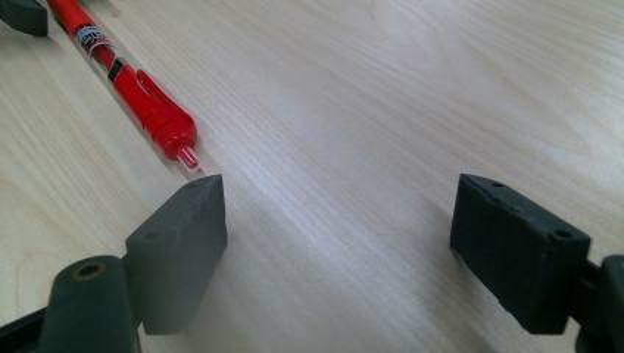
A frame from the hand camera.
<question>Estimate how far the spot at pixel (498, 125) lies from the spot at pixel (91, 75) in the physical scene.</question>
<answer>17.6cm</answer>
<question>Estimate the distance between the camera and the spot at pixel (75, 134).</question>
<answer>12.5cm</answer>
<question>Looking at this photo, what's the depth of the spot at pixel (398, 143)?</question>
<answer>12.4cm</answer>
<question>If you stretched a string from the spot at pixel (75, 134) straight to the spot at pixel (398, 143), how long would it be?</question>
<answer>12.7cm</answer>
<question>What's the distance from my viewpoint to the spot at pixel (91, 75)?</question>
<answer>14.1cm</answer>
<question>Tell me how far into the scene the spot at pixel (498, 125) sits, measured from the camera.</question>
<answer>12.9cm</answer>
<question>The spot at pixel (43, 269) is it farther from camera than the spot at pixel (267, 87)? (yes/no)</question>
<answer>no</answer>
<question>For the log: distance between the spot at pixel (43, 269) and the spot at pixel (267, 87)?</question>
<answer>10.1cm</answer>
